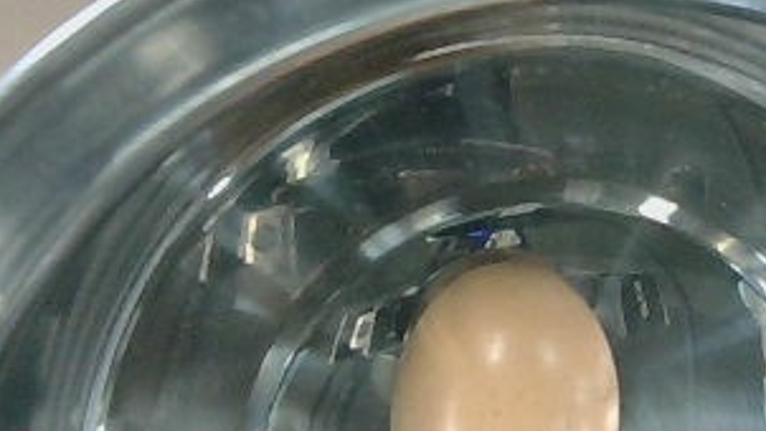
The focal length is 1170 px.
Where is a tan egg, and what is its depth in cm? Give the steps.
Location: (506, 409)
Endpoints: (391, 419), (617, 419)
Span in the image = 617 - 391 = 226 px
Real span: about 4.2 cm
Distance from the camera = focal length * real span / span in the image = 1170 * 4.2 / 226 = 21.7 cm
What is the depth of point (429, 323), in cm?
21.8
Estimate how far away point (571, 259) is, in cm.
23.7
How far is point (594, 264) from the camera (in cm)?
23.8
